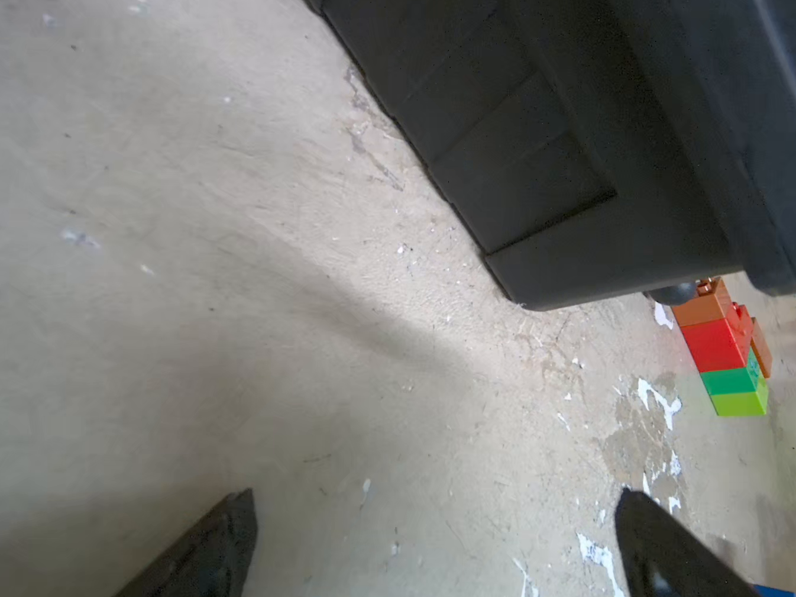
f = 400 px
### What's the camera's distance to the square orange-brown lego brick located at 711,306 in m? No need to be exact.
0.29

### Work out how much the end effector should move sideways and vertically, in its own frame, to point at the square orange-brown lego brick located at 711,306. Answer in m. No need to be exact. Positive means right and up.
[0.20, -0.05]

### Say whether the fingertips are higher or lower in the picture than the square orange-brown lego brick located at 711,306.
lower

